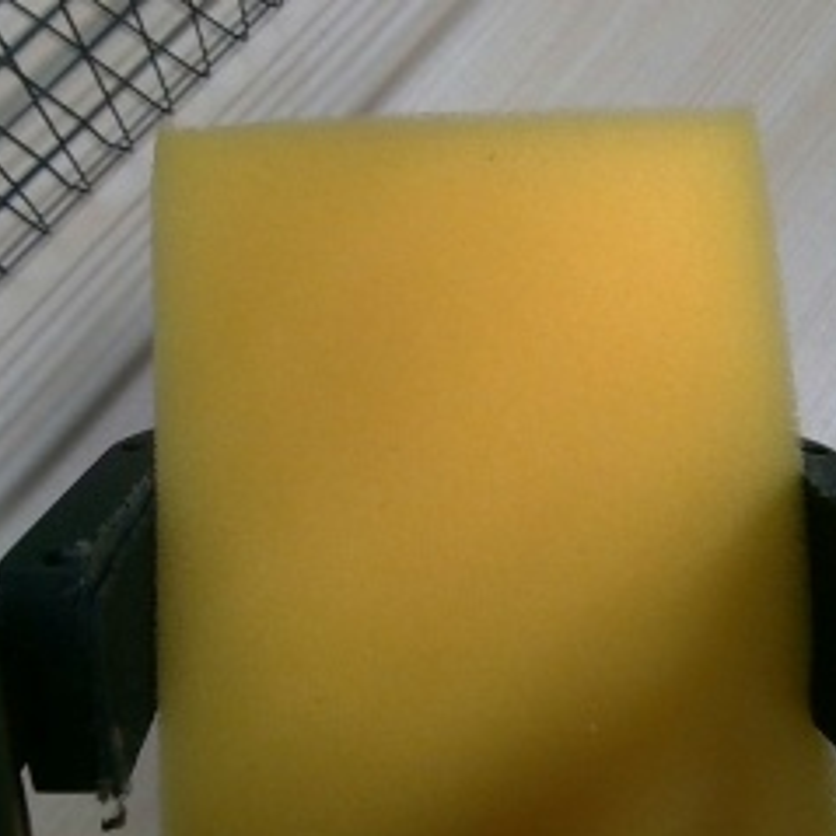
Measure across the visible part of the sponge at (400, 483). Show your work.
True size ≈ 6.6 cm
Edge pixels: (158, 489), (798, 474)
Apparent size = √((798 − 158)² + (489 − 474)²) = 640 px
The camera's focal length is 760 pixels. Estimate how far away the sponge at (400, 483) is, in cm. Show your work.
Distance = focal length × true size ÷ apparent size = 760 × 6.6 ÷ 640 = 7.8 cm
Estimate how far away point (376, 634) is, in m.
0.075
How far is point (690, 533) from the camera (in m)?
0.076
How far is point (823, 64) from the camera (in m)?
0.193
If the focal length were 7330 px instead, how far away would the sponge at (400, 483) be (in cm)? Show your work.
Distance = focal length × true size ÷ apparent size = 7330 × 6.6 ÷ 640 = 75.6 cm
